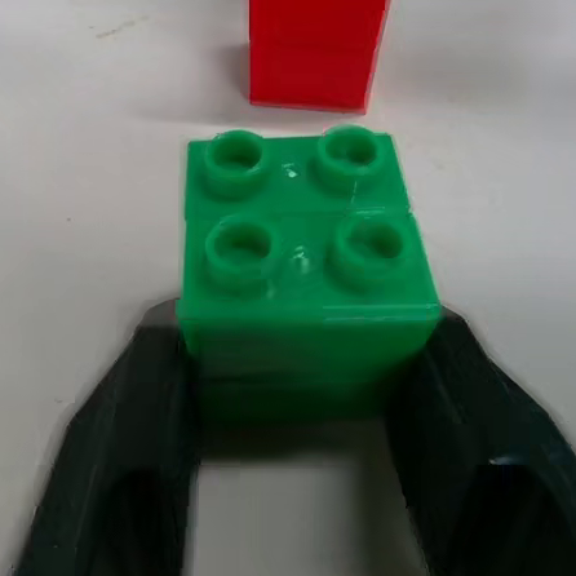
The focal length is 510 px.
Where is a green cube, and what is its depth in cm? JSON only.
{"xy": [308, 304], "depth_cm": 6.8}
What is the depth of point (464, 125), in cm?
13.7
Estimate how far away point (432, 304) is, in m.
0.07
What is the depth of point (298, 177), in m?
0.08
